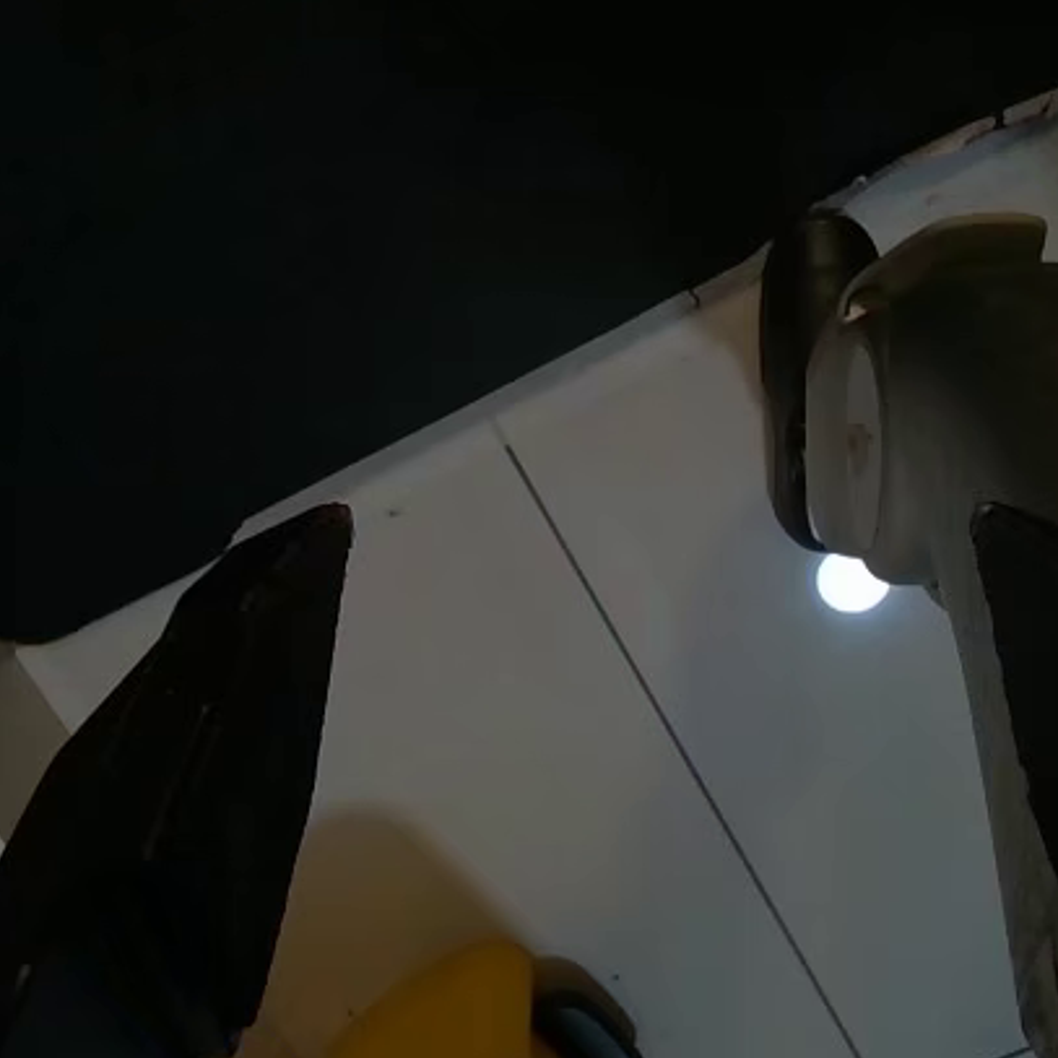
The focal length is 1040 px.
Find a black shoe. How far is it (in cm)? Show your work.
Pixel: (825, 250)
Edges: (773, 505), (830, 211)
Size in pixels = √((830 - 773)² + (505 - 211)²) = 299 px
True size ≈ 17.0 cm
Distance = focal length · true size / size in pixels = 1040 · 17.0 / 299 = 59.1 cm
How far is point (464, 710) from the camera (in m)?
0.645
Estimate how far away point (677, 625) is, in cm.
63.7
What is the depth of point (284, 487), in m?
0.586
